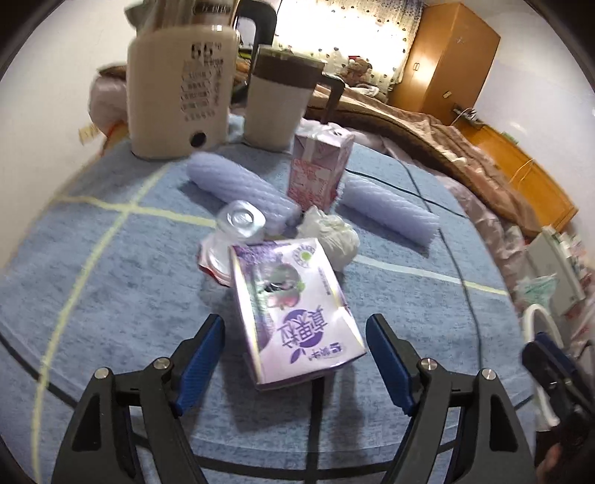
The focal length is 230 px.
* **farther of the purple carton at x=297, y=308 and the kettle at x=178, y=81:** The kettle
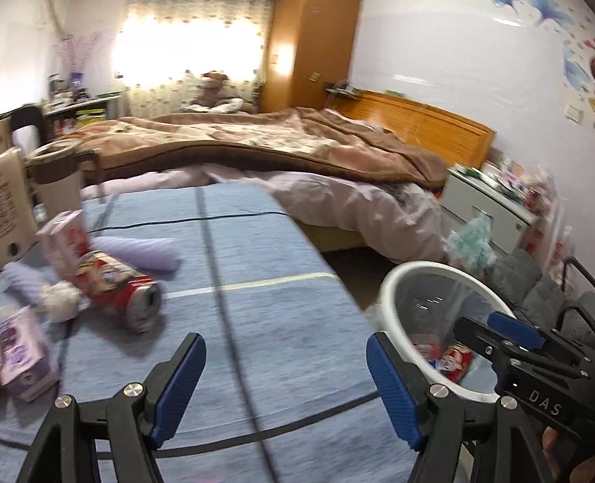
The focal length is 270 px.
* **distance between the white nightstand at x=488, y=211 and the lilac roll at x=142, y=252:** 101.6 cm
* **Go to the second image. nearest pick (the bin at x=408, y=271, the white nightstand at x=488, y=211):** The bin
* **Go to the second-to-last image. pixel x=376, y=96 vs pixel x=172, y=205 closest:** Pixel x=172, y=205
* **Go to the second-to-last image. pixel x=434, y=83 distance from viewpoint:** 127.7 cm
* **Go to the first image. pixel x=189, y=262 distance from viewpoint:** 14.0 cm
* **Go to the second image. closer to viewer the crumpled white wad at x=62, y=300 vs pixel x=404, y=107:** The crumpled white wad at x=62, y=300
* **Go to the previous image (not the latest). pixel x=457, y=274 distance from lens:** 20.3 cm
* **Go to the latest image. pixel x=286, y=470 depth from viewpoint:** 12.6 cm
